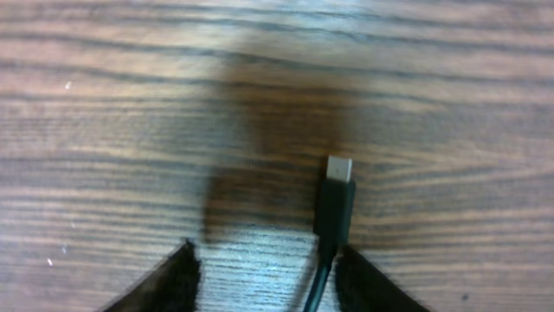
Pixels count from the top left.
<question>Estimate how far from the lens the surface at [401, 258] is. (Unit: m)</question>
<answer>0.101m</answer>
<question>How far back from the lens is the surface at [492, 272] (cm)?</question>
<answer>10.0cm</answer>
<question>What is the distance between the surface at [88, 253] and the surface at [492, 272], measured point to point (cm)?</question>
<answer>15.3cm</answer>
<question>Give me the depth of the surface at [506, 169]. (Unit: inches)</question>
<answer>3.6in</answer>
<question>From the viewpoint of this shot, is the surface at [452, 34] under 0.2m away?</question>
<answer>Yes</answer>
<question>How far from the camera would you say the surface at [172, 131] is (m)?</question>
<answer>0.096m</answer>
